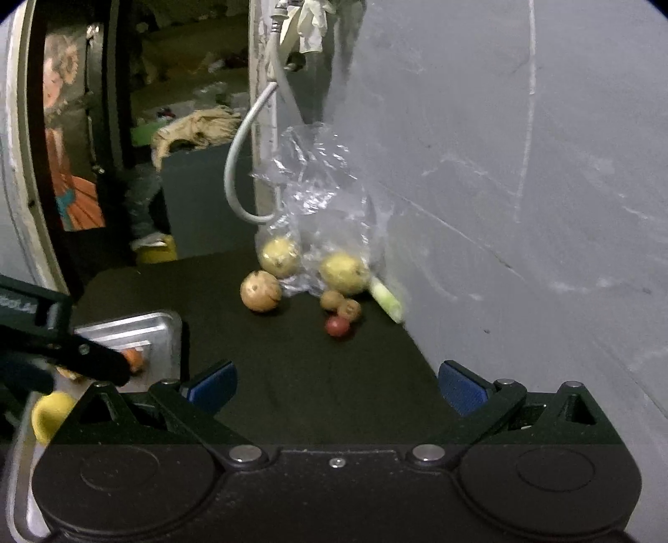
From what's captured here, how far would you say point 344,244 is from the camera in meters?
0.390

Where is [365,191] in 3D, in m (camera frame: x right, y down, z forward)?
(0.035, -0.121, 0.390)

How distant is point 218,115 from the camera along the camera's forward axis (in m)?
1.231

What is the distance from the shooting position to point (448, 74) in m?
0.197

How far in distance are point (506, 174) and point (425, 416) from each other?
8.17 inches

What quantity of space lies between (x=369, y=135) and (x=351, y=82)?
114 millimetres

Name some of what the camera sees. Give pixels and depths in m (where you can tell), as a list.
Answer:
- grey wall (522,188): 0.162 m
- clear bag (322,188)
- white hose (229,173): 0.561 m
- round tan fruit (261,291): 0.357 m
- green stalk (386,299): 0.374 m

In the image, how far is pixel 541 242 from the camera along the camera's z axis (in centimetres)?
15.5

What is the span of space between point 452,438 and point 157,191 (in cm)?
176.0

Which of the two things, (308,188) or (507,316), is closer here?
(507,316)

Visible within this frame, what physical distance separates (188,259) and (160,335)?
20.3 centimetres

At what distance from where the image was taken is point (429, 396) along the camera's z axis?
273mm

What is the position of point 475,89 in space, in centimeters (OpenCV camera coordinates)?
(9.8, -14.0, 17.6)

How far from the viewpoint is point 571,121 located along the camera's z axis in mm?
111

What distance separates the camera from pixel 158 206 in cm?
142.9

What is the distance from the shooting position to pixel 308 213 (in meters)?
0.373

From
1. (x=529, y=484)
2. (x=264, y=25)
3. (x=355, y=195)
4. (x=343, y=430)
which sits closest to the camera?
(x=529, y=484)

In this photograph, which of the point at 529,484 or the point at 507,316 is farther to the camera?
the point at 507,316
